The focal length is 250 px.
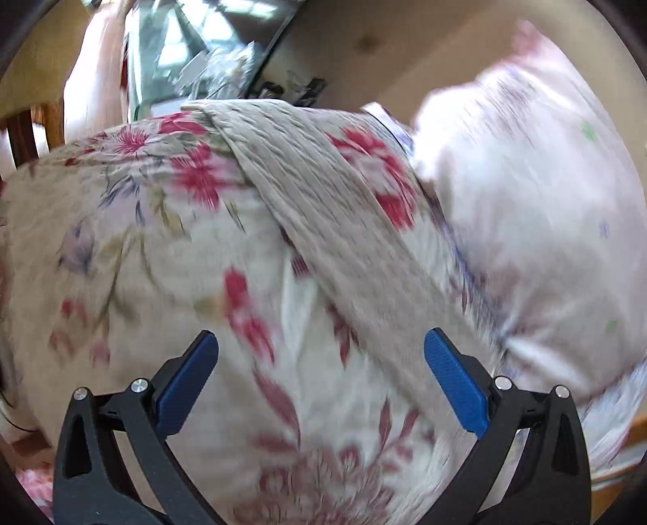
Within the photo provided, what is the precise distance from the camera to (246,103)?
194 millimetres

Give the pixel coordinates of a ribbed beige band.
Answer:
[324, 210]

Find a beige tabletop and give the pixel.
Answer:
[425,61]

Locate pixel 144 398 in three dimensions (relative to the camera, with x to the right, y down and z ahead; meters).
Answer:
(-0.058, 0.043, 0.057)

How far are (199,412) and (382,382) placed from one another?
13.2 centimetres

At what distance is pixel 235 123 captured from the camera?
0.173m

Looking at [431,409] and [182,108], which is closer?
[182,108]

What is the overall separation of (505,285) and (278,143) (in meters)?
0.301

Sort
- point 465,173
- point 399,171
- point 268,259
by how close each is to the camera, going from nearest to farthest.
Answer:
1. point 268,259
2. point 465,173
3. point 399,171

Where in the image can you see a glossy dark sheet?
(194,53)

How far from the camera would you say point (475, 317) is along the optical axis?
28.4 centimetres

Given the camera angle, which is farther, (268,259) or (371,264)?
(371,264)

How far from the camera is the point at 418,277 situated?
0.778 ft

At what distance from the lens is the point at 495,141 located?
0.200m

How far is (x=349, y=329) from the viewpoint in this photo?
0.570ft

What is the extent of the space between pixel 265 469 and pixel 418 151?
359 millimetres

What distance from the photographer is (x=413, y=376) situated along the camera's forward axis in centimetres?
19.3

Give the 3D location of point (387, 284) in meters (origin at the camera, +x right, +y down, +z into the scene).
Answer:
(0.056, 0.014, 0.208)

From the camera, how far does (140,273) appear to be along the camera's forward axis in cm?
10.8

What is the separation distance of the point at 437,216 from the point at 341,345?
0.220m
